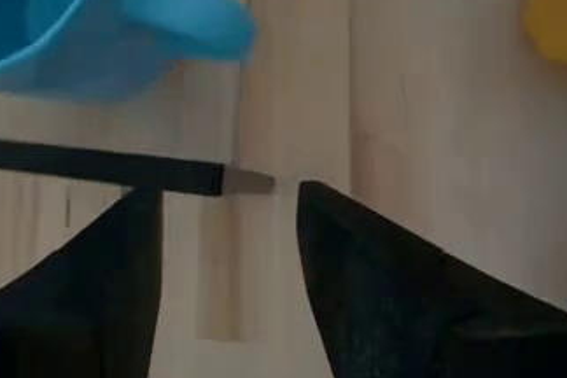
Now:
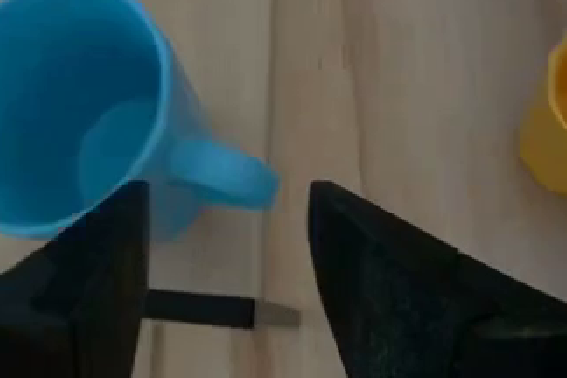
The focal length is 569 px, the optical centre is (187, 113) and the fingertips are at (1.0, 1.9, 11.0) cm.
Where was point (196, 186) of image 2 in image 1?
[159, 31]
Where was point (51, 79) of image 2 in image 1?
out of view
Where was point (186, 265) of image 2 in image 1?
[150, 124]
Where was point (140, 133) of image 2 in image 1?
out of view
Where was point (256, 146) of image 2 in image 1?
out of view
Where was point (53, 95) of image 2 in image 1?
out of view
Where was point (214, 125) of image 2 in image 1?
out of view
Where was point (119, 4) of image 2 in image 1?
out of view
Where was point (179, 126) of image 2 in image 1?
out of view
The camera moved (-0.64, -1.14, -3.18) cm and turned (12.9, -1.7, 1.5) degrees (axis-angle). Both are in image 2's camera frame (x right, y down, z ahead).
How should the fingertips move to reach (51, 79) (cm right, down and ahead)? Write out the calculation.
Match in image 1: out of view, so can't triangulate
Estimated depth: about 22.7 cm
Right of the camera = (x - centre x) * depth / focal length = (51 - 187) * 22.7 / 569 = -5.4 cm
Down from the camera = (y - centre y) * depth / focal length = (79 - 113) * 22.7 / 569 = -1.4 cm
Offset = (right, down, depth) - fingertips = (-5.4, -1.4, 22.7) - (1.0, 1.9, 11.0) = (-6.4, -3.3, 11.7) cm
Between the fingers? no
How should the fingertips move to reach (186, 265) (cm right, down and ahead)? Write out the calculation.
Match in image 1: (150, 124)
Lens distortion: small
Without the rotation = (150, 124) rotated by (-12.9, 1.7, -1.5) degrees = (168, 256)
Parallax in x = 168 - 186 = -18 px
Pixels from centre = 168 - 187 = -19 px
Depth = (focal length * move right - pixels from centre * move ahead) / parallax = (569 * (-0.64) - (-19) * (-3.18)) / (-18) = (-364.16 - 60.42) / (-18) = -424.58 / (-18) = 23.6 cm
Right of the camera = (x - centre x) * depth / focal length = (186 - 187) * 23.6 / 569 = 0.0 cm
Down from the camera = (y - centre y) * depth / focal length = (265 - 113) * 23.6 / 569 = 6.3 cm
Offset = (right, down, depth) - fingertips = (0.0, 6.3, 23.6) - (1.0, 1.9, 11.0) = (-1.0, 4.4, 12.6) cm
Between the fingers? no
